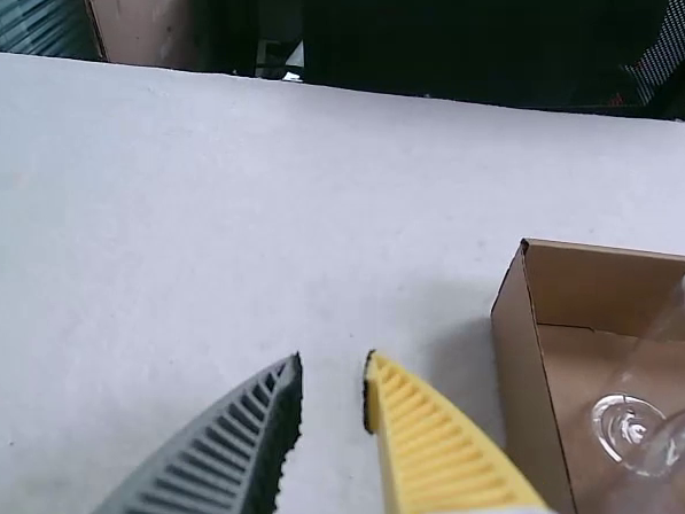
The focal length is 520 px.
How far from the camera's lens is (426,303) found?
270 mm

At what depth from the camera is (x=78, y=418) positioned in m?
0.212

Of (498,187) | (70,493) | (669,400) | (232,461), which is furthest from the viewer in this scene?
(498,187)

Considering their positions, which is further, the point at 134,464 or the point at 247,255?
the point at 247,255

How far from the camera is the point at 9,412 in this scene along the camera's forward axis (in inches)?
8.31

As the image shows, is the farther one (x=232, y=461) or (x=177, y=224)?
(x=177, y=224)

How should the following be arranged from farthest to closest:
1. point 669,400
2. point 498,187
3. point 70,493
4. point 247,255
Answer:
point 498,187 → point 247,255 → point 669,400 → point 70,493

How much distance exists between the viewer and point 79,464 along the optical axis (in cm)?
19.9

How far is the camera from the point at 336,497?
197mm

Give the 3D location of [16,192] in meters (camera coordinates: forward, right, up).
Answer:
(0.310, -0.194, 0.038)

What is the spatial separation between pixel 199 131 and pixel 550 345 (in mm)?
272

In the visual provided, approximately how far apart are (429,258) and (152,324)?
152 millimetres

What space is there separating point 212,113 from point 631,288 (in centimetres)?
30.3

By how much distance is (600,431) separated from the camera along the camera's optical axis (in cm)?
22.3

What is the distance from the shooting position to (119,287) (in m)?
0.263

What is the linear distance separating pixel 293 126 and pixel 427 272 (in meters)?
0.167

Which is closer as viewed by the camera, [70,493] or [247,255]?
[70,493]

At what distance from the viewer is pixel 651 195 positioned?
0.347 metres

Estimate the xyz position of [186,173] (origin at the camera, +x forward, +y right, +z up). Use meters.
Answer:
(0.336, -0.101, 0.054)

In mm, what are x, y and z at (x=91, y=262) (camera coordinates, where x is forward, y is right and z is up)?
(274, -133, -3)

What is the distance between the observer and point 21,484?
19.1 cm

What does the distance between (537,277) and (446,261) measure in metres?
0.060

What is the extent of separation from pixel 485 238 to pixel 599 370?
9.8cm
